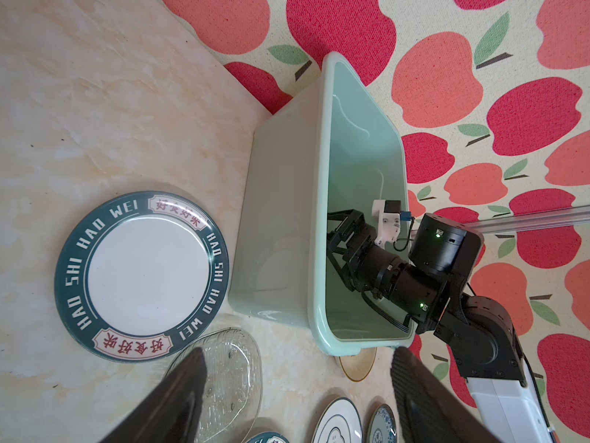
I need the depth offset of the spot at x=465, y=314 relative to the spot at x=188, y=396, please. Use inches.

From the viewpoint, the spot at x=465, y=314 is farther than the spot at x=188, y=396 by approximately 7.7 inches.

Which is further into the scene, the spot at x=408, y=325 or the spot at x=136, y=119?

Of the spot at x=408, y=325 and the spot at x=136, y=119, the one farther from the camera is the spot at x=408, y=325.

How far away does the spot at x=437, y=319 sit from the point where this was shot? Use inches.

In this image, the depth of the spot at x=437, y=319 is roughly 11.8 inches.

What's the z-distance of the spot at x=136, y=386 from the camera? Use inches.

The spot at x=136, y=386 lies at roughly 11.0 inches from the camera.

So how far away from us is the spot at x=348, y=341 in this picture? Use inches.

The estimated depth of the spot at x=348, y=341 from the camera is 10.0 inches.

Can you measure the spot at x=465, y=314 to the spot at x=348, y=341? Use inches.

Straight-line distance, the spot at x=465, y=314 to the spot at x=348, y=341: 5.5 inches.

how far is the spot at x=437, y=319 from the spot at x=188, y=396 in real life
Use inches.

Straight-line distance, the spot at x=188, y=396 to the spot at x=437, y=319: 12.1 inches.

